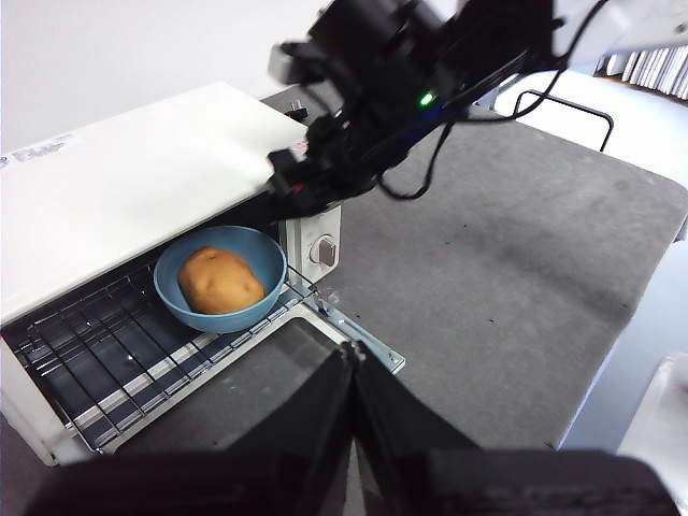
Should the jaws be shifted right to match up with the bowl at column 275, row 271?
nope

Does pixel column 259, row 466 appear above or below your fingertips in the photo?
below

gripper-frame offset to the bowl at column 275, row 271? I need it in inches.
3.2 in to the left, 4.6 in down, 14.4 in forward

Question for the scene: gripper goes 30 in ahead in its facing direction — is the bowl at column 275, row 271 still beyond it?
nope

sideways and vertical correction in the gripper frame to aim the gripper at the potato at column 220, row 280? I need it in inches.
4.9 in to the left, 4.2 in down

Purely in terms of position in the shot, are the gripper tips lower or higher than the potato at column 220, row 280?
lower

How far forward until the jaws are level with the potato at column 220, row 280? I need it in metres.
roughly 0.318 m

